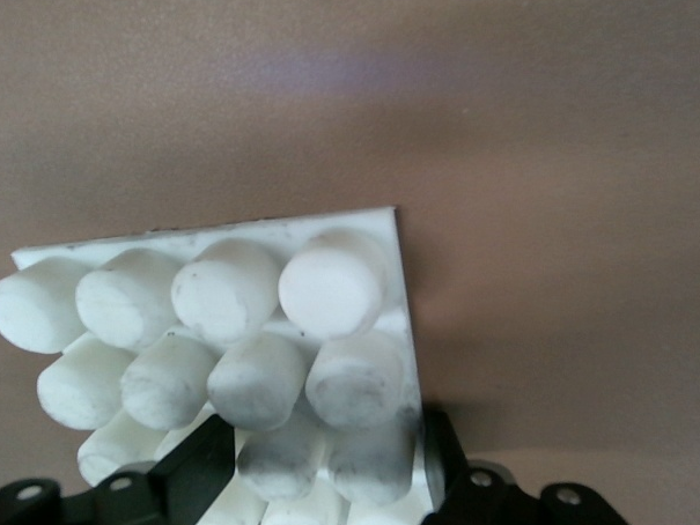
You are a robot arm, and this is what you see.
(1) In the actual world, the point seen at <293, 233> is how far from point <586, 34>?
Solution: 8.5 centimeters
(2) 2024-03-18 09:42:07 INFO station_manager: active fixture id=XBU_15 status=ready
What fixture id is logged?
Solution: XBU_15
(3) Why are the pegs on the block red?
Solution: They're white, not red.
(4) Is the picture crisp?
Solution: No, it's a bit soft and grainy.
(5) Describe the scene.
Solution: A white block covered in rows of thick, rounded pegs sits at the lower left against a plain brown surface. Two black gripper fingers reach in from the bottom edge, one over the pegs and one by the block's right side.
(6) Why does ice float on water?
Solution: Ice is less dense than liquid water because water expands as it freezes.
